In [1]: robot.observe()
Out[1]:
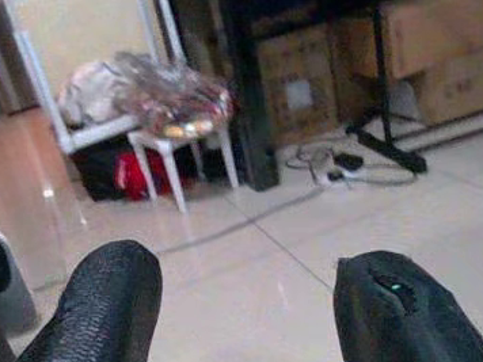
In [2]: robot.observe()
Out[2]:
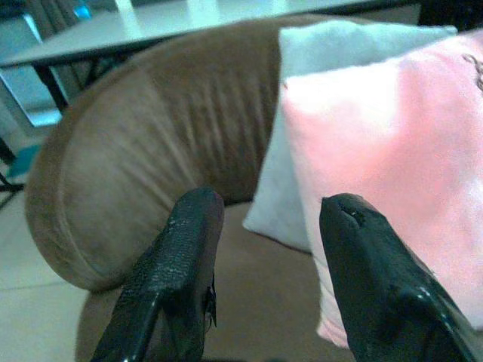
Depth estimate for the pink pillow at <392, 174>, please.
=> 36 cm
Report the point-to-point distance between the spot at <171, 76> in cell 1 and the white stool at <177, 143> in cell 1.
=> 21 cm
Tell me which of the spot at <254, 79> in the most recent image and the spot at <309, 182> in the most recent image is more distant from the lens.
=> The spot at <254, 79> in the most recent image
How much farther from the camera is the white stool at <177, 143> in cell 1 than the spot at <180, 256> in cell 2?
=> 169 cm
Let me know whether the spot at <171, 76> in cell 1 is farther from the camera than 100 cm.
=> Yes
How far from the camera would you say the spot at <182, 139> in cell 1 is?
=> 174 cm
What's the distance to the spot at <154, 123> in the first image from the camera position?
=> 173 cm
